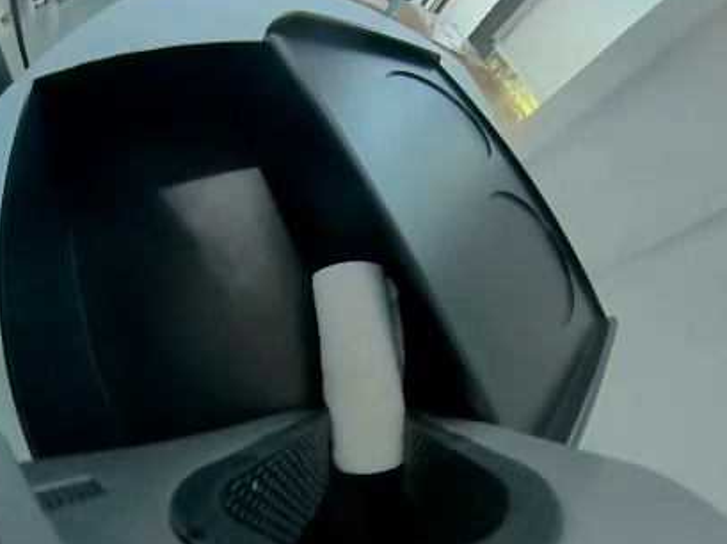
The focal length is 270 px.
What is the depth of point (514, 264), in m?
0.125
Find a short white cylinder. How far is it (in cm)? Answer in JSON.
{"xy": [358, 356], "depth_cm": 9.8}
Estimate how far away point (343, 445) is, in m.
0.096
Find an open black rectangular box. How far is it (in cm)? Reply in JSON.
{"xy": [123, 249], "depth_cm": 9.8}
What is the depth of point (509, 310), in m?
0.110
